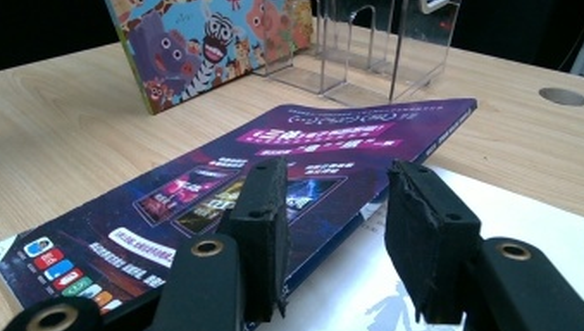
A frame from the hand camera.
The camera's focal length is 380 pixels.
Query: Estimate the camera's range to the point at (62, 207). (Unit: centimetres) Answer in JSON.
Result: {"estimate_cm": 26.3}
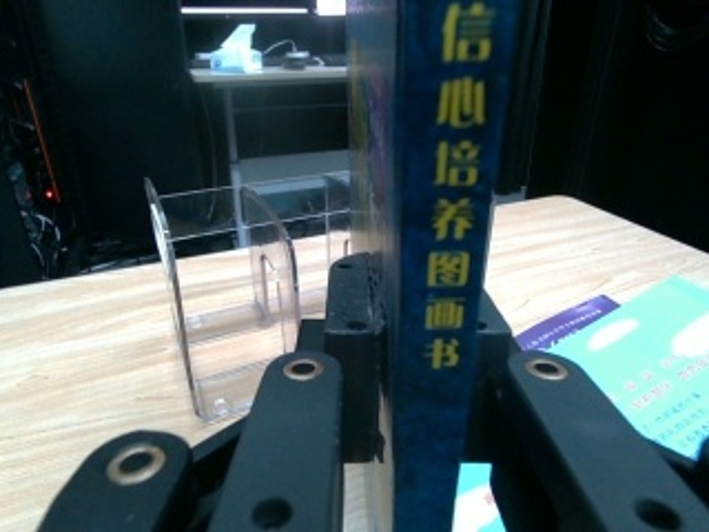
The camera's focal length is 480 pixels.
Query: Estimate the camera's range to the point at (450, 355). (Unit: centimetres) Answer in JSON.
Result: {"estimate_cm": 6.4}
